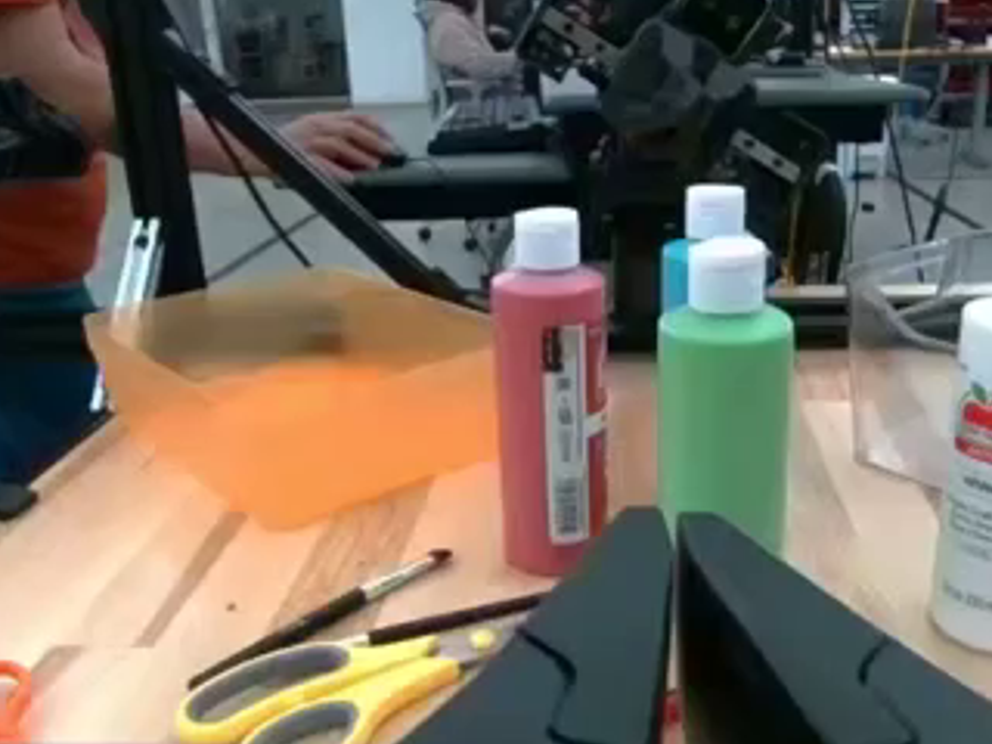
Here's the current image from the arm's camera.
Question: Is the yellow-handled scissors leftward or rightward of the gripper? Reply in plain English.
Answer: For the yellow-handled scissors, it's left.

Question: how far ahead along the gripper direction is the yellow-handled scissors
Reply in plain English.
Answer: Roughly 21.9 centimetres.

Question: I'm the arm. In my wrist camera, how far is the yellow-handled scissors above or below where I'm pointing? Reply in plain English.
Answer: 18.6 centimetres down.

